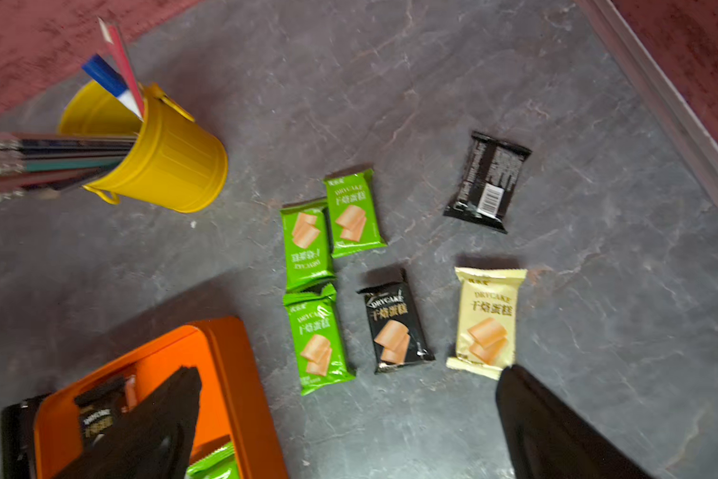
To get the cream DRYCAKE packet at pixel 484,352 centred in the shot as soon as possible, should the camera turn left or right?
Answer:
right
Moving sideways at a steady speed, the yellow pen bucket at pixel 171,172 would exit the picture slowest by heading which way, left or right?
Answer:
right
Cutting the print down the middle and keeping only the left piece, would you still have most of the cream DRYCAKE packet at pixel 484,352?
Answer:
no
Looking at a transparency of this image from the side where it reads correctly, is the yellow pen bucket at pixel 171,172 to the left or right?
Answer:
left
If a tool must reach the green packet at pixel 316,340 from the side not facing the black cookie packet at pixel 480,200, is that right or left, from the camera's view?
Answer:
left
